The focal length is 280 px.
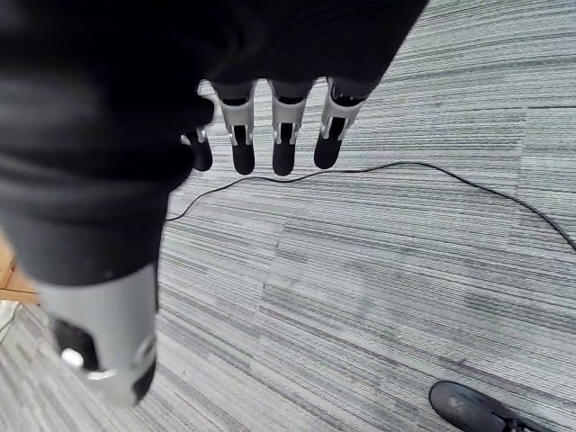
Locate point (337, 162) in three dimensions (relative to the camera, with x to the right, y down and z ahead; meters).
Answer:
(0.130, -0.164, 0.660)

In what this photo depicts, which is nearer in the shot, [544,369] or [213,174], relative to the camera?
[544,369]

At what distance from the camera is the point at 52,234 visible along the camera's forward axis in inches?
2.10

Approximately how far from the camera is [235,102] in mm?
143

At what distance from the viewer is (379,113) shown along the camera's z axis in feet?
2.11

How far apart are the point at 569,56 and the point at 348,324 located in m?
0.63

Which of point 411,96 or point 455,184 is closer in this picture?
point 455,184

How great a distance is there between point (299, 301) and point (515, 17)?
0.73 metres

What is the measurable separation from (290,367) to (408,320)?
25.0cm

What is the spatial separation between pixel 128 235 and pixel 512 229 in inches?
22.67

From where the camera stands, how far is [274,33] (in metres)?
0.07

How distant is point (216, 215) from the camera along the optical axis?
2.640 ft

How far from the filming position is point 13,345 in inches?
44.84

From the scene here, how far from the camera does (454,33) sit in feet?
2.02

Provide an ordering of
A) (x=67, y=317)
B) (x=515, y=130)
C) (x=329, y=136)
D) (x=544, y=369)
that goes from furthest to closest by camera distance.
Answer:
(x=515, y=130) > (x=544, y=369) > (x=329, y=136) > (x=67, y=317)

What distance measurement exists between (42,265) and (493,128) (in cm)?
67.1

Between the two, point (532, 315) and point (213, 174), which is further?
point (213, 174)

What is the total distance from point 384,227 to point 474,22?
487 millimetres

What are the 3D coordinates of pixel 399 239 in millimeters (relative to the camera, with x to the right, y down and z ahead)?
(226, 15, 542)

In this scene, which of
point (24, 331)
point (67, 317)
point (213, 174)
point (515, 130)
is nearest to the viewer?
point (67, 317)

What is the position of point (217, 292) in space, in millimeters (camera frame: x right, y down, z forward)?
(-164, 155, 718)

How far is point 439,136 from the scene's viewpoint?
0.56 meters

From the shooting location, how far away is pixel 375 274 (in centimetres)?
54.4
